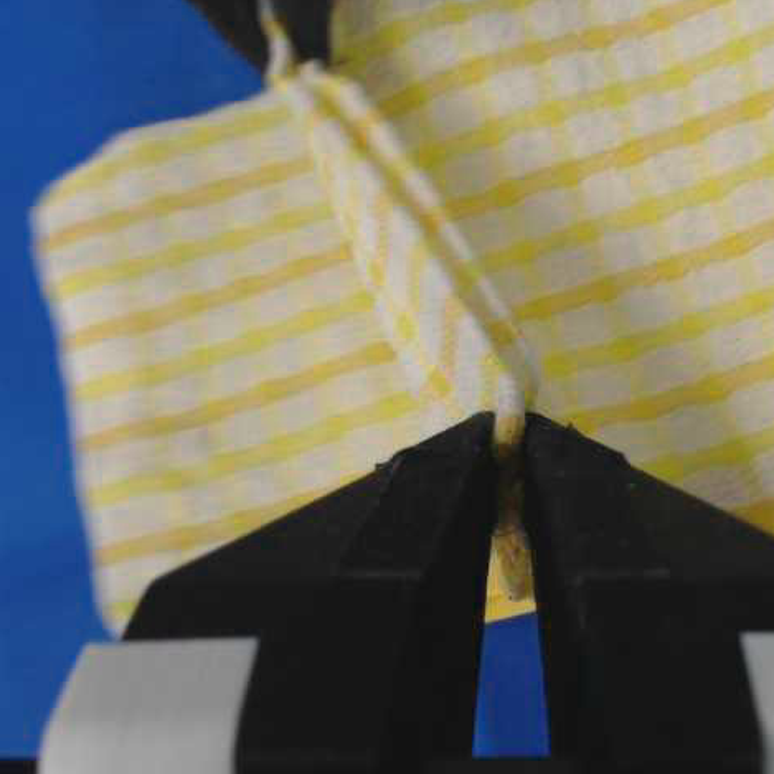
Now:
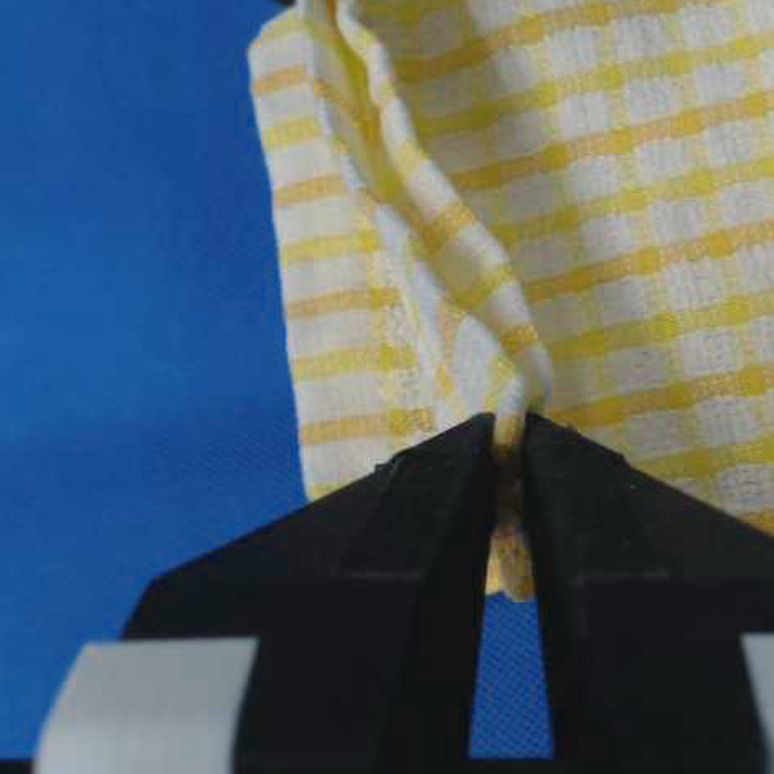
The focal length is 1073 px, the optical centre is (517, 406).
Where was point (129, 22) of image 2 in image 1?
out of view
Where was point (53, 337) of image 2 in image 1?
out of view
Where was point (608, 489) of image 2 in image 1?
on the gripper
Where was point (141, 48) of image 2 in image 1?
out of view
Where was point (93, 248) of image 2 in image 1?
out of view
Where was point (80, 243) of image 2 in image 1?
out of view
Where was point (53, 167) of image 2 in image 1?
out of view
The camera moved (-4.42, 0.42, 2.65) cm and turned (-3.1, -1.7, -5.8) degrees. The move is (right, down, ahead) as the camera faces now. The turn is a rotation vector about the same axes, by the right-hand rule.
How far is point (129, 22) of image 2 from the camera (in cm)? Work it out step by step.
Match in image 1: out of view, so can't triangulate
Depth by eye: about 27.2 cm
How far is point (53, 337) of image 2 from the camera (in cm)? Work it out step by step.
Match in image 1: out of view, so can't triangulate
Depth by eye: about 25.1 cm
